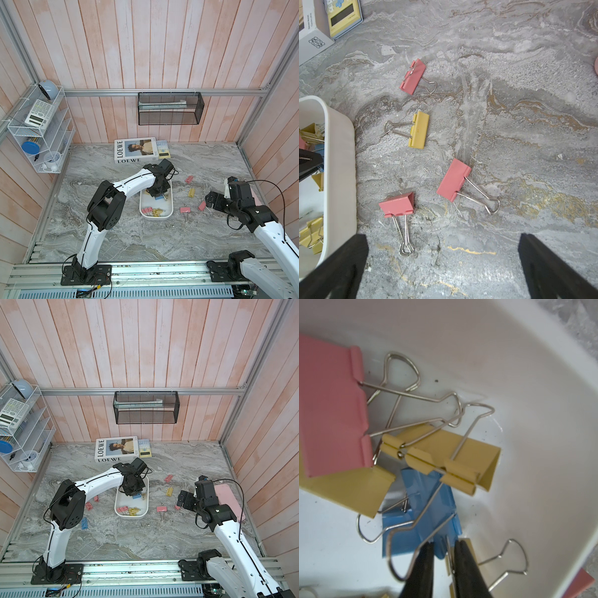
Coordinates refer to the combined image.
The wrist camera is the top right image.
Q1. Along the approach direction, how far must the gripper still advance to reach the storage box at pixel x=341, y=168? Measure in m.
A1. 0.153 meters

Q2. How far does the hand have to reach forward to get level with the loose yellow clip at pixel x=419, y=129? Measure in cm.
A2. 17.6 centimeters

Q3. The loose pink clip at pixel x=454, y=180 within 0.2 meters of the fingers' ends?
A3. yes

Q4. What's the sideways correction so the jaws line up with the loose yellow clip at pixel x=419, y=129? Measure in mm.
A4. left: 40 millimeters

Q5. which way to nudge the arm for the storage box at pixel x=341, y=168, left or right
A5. left

